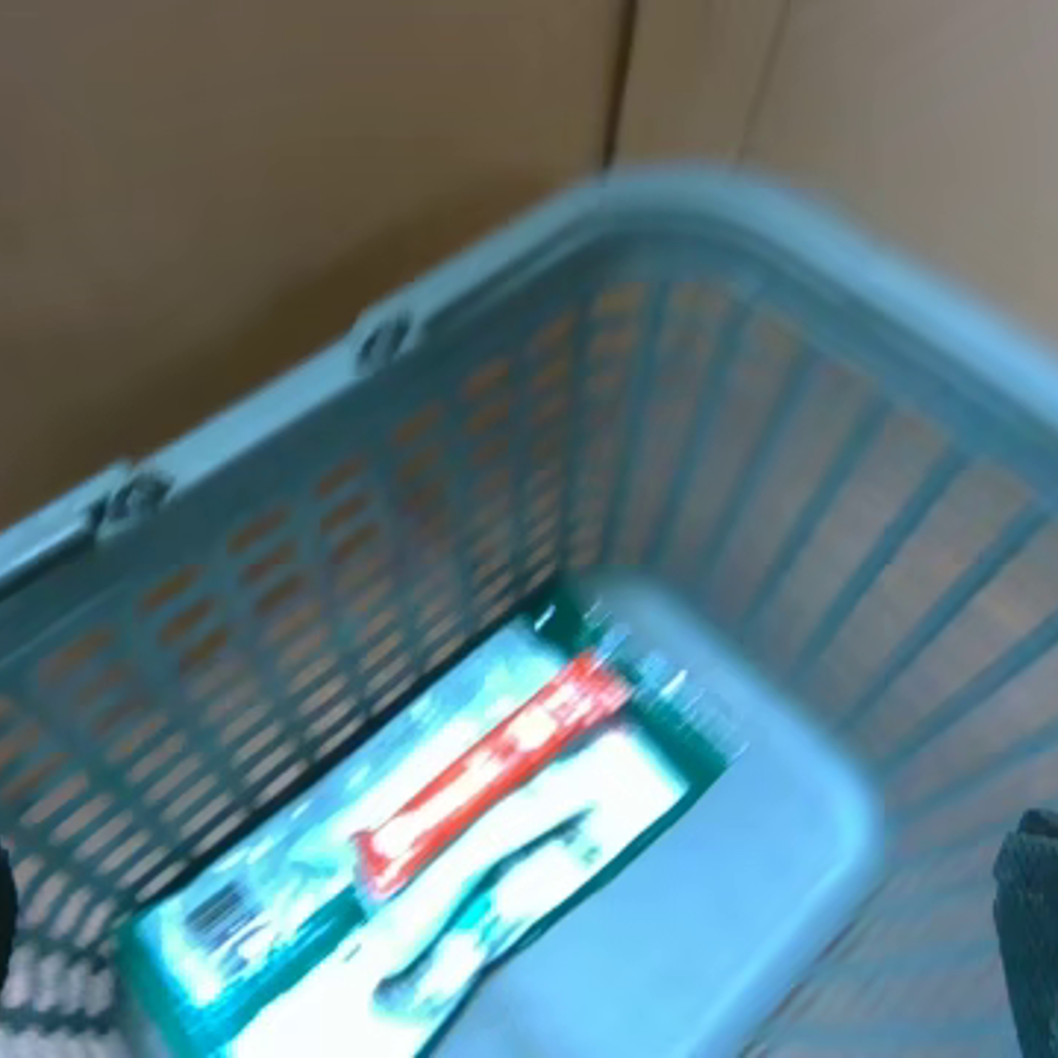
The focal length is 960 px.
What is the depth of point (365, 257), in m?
0.438
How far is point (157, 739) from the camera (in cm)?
36.8
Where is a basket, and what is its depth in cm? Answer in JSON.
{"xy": [674, 407], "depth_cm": 43.7}
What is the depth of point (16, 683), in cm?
29.5
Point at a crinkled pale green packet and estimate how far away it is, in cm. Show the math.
Position in the image: (277, 965)
Opposite edges: (332, 767), (491, 964)
Span in the image = √((491 − 332)² + (964 − 767)²) = 253 px
Physical span ≈ 11.9 cm
Depth = focal length × physical span ÷ span in the image = 960 × 11.9 ÷ 253 = 45.2 cm
